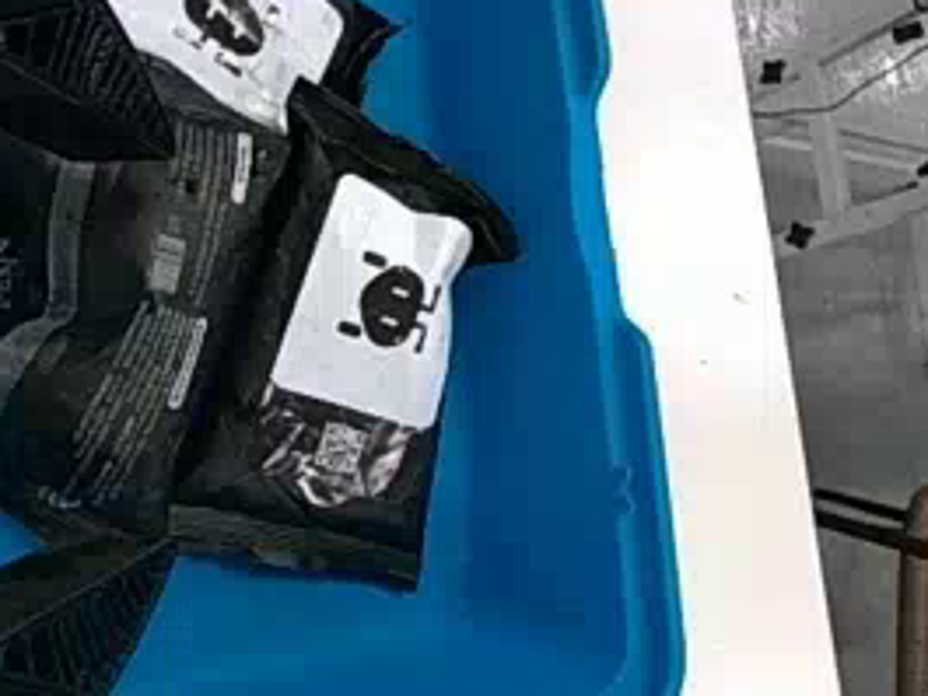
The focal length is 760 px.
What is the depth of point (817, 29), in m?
1.905
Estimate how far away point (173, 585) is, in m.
0.230
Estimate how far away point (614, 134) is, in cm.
35.6
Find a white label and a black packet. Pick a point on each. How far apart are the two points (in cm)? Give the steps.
White label: at (365, 344), depth ≈ 22.2 cm
Black packet: at (302, 491), depth ≈ 21.9 cm
Offset in the image plane ≈ 4.6 cm
Depth offset = 22.2 − 21.9 = 0.3 cm
Total distance = √(offset in the image plane² + depth offset²) = √(4.6² + 0.3²) = 4.6 cm
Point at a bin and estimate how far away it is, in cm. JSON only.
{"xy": [509, 666], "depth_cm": 23.7}
